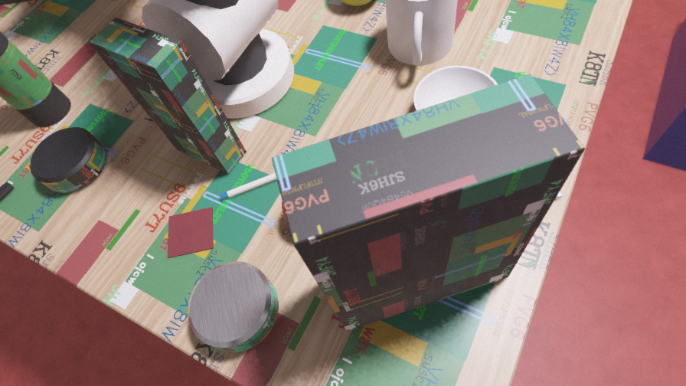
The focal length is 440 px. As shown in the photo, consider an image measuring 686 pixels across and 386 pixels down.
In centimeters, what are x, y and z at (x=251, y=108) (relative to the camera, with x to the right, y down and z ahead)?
(-11.9, -11.0, 56.6)

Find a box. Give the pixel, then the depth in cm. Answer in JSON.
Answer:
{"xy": [170, 91], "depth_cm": 41.0}

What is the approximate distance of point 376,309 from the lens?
39.3cm

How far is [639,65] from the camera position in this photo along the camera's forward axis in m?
1.548

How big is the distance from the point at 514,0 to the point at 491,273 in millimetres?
425

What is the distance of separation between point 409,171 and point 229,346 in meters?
0.265

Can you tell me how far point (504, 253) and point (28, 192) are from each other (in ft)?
1.930

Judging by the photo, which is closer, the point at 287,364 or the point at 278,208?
the point at 287,364

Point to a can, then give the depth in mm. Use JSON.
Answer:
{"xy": [233, 307], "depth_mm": 420}

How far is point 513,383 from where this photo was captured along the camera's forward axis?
1120 mm

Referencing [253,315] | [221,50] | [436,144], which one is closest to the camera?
[436,144]

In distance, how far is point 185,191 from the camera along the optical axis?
0.538 m

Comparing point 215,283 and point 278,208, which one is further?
point 278,208

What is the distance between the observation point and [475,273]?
0.386 metres

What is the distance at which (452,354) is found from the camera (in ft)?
1.329

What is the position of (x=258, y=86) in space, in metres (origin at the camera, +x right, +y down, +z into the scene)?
(-0.109, -0.137, 0.559)

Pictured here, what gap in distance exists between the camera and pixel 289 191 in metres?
0.251

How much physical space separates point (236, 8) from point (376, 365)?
0.400 m

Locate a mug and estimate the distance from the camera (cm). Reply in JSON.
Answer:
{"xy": [432, 24], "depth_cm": 52.7}

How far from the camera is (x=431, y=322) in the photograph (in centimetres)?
42.1
